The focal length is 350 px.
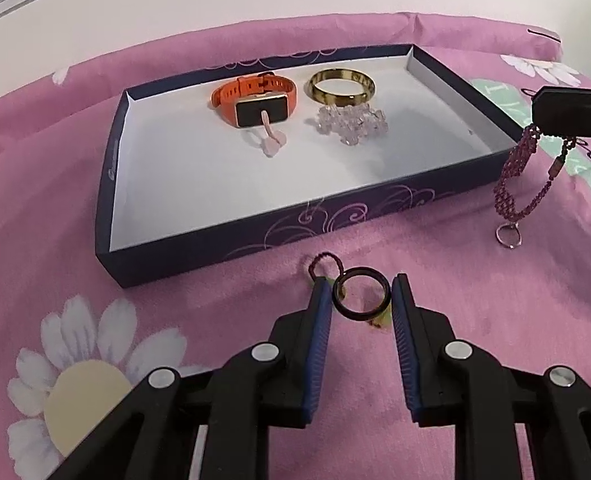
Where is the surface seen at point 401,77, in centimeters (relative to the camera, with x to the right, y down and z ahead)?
(10.5, -16.8, 31.5)

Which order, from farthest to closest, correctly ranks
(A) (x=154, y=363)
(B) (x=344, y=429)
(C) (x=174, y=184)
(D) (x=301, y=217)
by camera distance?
(C) (x=174, y=184) > (D) (x=301, y=217) > (A) (x=154, y=363) > (B) (x=344, y=429)

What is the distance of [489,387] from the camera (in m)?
0.062

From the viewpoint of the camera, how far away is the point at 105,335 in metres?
0.161

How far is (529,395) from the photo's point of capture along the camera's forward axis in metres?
0.062

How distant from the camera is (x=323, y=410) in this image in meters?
0.139

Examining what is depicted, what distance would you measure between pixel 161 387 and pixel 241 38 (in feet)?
1.159

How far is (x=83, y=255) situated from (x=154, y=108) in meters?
0.155

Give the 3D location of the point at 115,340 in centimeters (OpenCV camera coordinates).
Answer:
(-9.7, 5.4, 16.0)

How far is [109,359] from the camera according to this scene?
153mm

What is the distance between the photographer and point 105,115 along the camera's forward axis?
27.1cm

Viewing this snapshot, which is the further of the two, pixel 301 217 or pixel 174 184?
pixel 174 184

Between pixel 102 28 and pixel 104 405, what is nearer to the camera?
pixel 104 405

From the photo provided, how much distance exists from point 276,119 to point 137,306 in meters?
0.174

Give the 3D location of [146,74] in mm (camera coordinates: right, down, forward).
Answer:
(-169, -168, 316)

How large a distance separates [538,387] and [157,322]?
6.52 inches

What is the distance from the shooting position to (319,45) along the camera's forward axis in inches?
13.67

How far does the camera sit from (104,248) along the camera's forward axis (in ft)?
0.538

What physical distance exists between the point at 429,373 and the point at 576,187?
0.799 ft

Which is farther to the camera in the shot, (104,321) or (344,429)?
(104,321)

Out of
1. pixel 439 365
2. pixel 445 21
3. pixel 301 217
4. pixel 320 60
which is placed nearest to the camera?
pixel 439 365

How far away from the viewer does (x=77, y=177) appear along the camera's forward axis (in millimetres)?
235

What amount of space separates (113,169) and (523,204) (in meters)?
0.286
